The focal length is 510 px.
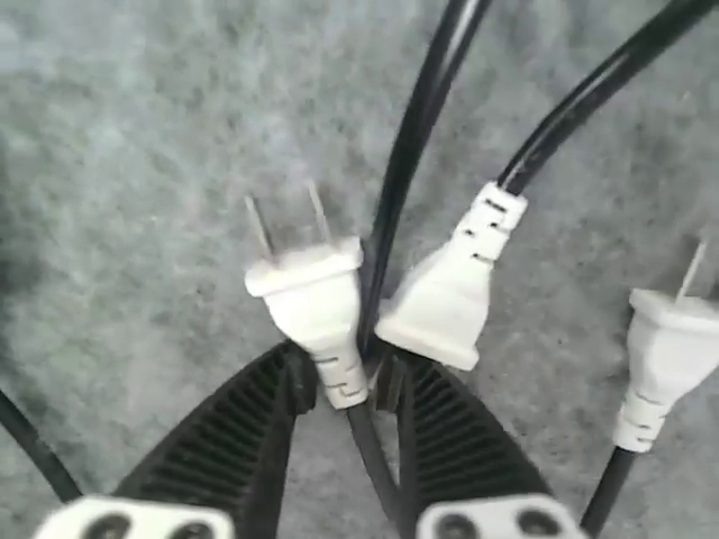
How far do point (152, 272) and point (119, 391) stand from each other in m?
0.032

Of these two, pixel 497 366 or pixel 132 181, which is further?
pixel 497 366

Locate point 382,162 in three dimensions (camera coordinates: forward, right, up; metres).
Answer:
(0.108, 0.003, 0.023)

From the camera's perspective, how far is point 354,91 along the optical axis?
0.338 ft

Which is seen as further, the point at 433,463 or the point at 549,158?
the point at 549,158

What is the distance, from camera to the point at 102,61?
97 millimetres

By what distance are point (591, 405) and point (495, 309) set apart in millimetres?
40

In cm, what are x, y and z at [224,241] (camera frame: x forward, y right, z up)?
(11.1, -3.2, 0.6)

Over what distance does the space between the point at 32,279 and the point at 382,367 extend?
0.080 meters

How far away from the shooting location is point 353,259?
10.2 centimetres

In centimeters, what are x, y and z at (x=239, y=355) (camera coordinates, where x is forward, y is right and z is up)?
(12.1, -3.1, -2.0)

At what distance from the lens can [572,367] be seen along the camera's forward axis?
0.129m

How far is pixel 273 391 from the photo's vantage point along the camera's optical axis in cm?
10.6

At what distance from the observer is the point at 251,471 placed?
8.7cm

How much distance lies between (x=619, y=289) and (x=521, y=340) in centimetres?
2.6

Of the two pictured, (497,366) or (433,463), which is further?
(497,366)

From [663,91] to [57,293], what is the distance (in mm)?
139

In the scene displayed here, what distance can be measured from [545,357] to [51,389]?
0.120 metres

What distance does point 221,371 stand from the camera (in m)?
0.122

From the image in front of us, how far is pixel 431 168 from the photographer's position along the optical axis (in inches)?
4.32

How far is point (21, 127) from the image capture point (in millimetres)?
100
